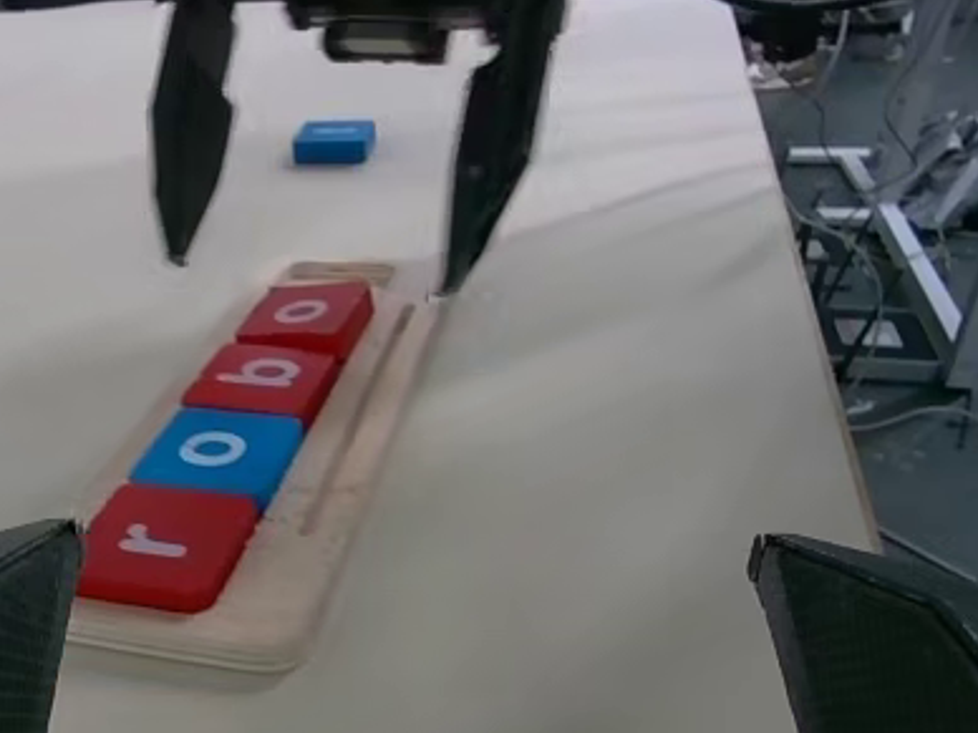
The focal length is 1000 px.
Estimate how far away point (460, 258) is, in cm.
25.3
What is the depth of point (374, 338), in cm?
24.8
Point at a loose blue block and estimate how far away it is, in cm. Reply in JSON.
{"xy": [336, 137], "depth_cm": 36.4}
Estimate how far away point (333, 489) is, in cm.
19.7
